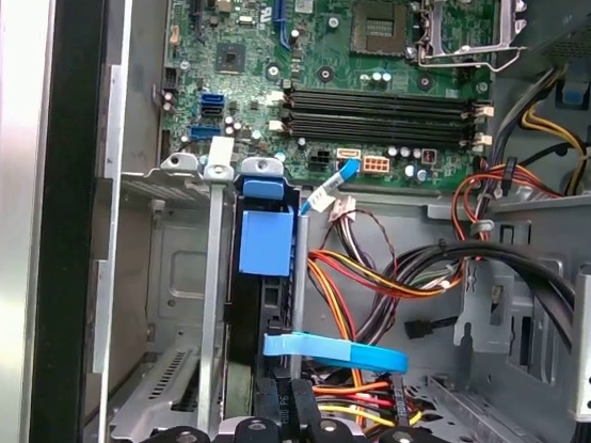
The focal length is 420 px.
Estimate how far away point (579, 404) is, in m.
0.171
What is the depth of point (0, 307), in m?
0.332
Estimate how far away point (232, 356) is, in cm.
17.9
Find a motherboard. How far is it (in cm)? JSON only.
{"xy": [296, 65], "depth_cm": 31.3}
